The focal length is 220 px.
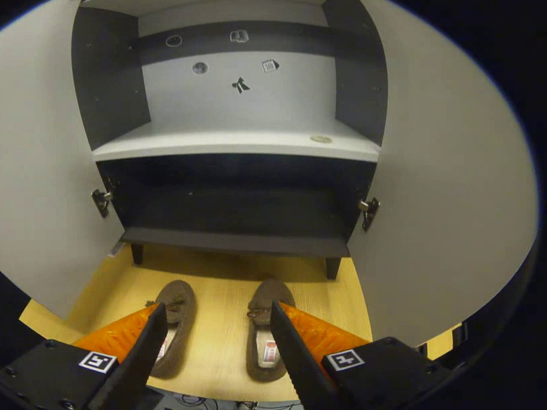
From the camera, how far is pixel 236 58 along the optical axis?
404 mm

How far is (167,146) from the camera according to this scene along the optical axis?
0.821 feet

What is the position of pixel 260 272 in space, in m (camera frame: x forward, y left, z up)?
(0.454, 0.023, -0.170)

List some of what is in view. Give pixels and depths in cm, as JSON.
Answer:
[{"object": "open shoe cabinet", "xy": [236, 147], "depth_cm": 25.7}]

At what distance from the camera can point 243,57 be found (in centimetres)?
40.4

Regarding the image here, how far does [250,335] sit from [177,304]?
0.467ft

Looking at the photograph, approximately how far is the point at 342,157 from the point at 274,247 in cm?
20.5

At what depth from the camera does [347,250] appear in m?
0.370

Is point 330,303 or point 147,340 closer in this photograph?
point 147,340

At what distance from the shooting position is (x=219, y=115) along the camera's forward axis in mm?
493

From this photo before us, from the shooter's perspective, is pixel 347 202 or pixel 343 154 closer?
pixel 343 154

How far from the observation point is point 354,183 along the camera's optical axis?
1.220ft

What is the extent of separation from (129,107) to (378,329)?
66.9cm

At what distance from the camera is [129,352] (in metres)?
0.059

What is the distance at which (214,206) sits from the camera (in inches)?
17.98

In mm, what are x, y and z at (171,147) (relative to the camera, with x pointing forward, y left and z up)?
(251, 129, 90)

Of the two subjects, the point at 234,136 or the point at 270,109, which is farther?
the point at 270,109

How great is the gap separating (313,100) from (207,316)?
0.601 m
